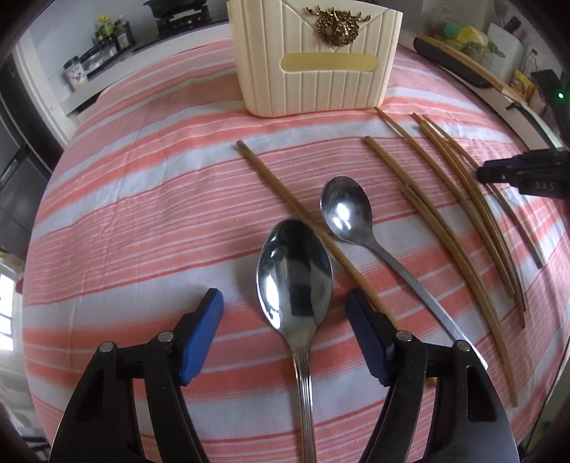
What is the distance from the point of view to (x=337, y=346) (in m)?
0.107

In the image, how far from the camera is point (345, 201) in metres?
0.128

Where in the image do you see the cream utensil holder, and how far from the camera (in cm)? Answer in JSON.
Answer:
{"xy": [316, 60], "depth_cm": 14.6}

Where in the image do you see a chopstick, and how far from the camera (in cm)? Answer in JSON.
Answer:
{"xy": [285, 196], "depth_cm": 14.8}

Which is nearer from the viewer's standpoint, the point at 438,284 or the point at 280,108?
the point at 438,284

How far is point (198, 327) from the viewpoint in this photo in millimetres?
81

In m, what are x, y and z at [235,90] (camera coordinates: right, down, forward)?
(-0.059, -0.180, 0.225)

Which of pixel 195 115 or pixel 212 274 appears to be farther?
pixel 195 115

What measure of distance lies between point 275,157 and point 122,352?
0.162 metres

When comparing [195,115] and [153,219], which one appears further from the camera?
[195,115]

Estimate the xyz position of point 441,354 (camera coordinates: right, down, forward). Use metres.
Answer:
(0.063, 0.047, 0.061)

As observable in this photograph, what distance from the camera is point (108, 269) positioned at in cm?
12.8

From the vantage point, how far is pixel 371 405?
0.088 m

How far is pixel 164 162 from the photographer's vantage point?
0.171m

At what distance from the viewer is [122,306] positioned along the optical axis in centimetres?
11.6

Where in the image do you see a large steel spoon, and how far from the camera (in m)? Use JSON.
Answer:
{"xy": [295, 278], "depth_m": 0.112}

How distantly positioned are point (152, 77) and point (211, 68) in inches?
6.00

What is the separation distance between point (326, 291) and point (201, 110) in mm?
223

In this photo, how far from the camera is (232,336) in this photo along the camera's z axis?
4.35 inches

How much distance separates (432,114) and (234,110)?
249mm

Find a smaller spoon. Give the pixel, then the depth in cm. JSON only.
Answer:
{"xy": [344, 210], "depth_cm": 12.8}
